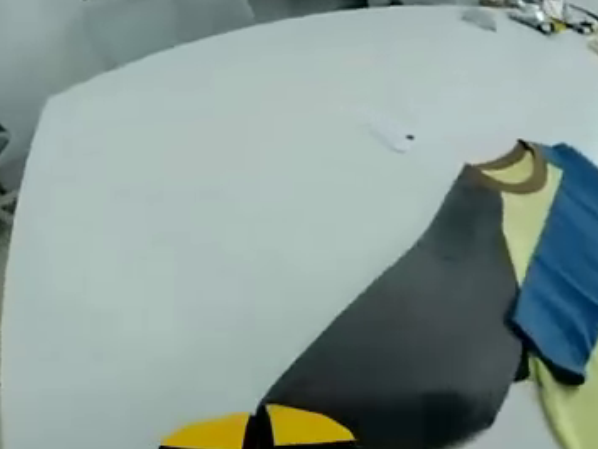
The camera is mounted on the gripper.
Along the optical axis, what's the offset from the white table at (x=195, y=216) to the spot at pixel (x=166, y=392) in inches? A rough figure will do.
Approximately -4 inches.
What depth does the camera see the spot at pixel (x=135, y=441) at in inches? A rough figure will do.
6 inches.
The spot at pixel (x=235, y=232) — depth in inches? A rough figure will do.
Looks like 11 inches.
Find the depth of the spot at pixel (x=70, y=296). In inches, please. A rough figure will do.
It's roughly 8 inches from the lens.
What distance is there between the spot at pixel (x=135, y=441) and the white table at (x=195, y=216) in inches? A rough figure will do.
Somewhere around 7 inches.
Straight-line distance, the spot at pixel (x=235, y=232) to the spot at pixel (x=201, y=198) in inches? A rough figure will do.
Roughly 2 inches.
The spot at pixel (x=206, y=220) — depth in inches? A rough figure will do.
Around 11 inches.
